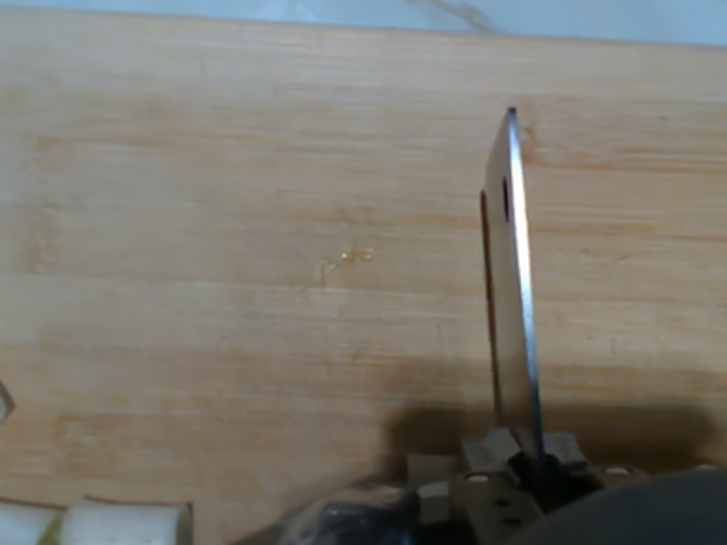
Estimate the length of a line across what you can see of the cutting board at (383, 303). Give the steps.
True size ≈ 13.1 cm
Edges: (374, 473), (399, 32)
Size in the image = √((399 − 374)² + (473 − 32)²) = 442 px
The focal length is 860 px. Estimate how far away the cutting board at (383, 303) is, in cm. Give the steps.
Depth = focal length × true size / size in the image = 860 × 13.1 / 442 = 25.5 cm
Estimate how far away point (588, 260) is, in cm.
25.7
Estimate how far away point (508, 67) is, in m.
0.257
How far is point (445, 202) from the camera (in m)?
0.256
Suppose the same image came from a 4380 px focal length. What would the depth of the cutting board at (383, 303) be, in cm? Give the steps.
Depth = focal length × true size / size in the image = 4380 × 13.1 / 442 = 129.8 cm
